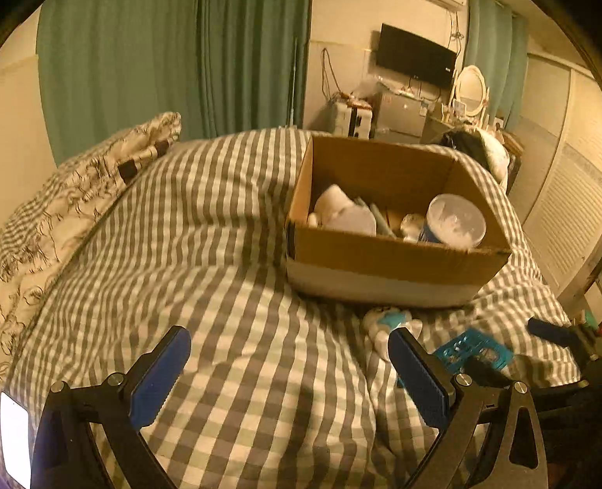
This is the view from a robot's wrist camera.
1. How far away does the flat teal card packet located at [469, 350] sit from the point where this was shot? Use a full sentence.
In this image, the depth of the flat teal card packet located at [469, 350] is roughly 6.7 inches.
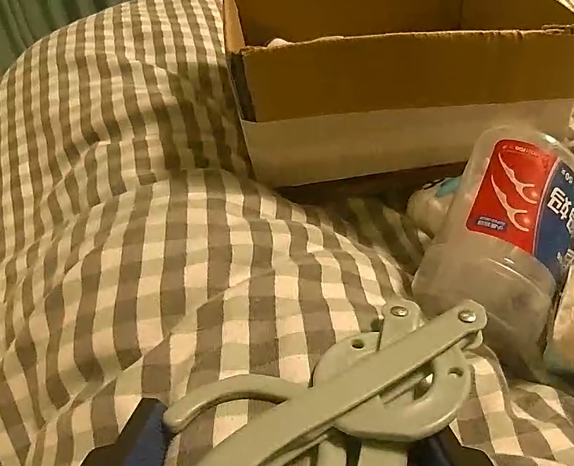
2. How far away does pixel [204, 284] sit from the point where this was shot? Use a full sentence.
In this image, the depth of pixel [204, 284] is roughly 6.5 inches.
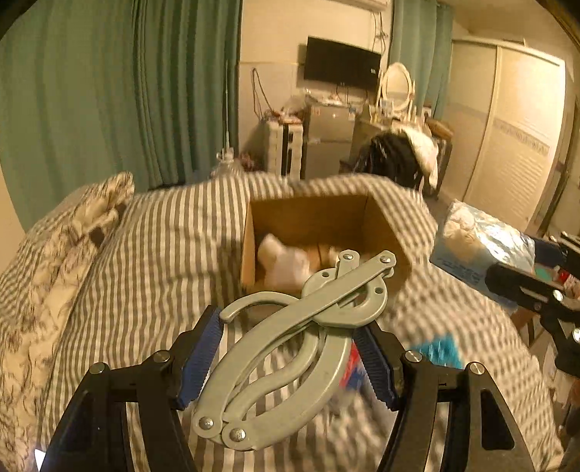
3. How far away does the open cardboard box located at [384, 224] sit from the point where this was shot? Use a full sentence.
In this image, the depth of the open cardboard box located at [384, 224] is roughly 14.3 inches.
